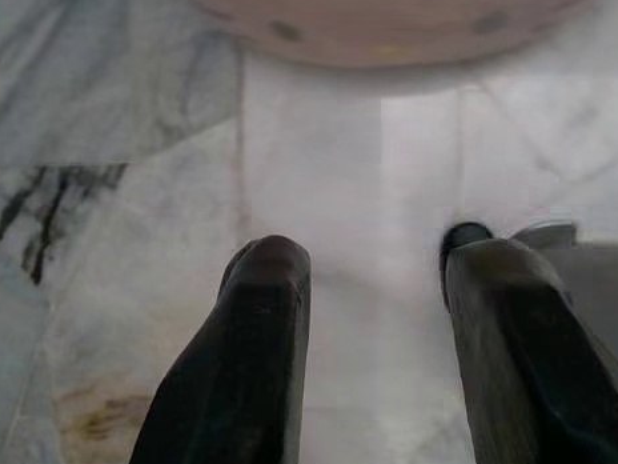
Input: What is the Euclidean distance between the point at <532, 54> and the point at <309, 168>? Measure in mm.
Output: 284 millimeters
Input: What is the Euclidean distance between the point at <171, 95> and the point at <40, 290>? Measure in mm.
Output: 317 millimeters
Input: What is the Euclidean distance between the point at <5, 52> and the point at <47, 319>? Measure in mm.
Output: 354 millimeters
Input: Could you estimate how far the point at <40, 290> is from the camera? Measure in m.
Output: 0.737 meters
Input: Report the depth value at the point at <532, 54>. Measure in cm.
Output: 58.6 centimeters
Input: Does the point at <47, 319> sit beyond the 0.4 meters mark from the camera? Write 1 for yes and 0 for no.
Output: 1
